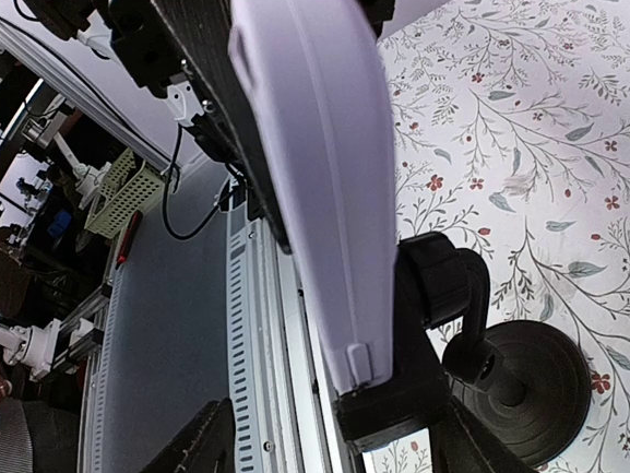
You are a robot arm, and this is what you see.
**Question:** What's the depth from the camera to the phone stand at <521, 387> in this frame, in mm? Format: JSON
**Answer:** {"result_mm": 214}

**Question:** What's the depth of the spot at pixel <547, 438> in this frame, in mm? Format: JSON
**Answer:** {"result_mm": 188}

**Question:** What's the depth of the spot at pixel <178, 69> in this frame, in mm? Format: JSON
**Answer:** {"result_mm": 122}

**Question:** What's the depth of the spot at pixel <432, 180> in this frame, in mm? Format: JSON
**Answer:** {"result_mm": 369}

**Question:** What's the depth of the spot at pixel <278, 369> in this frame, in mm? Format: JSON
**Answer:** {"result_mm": 366}

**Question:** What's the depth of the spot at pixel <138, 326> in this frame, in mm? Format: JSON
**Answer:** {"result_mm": 583}

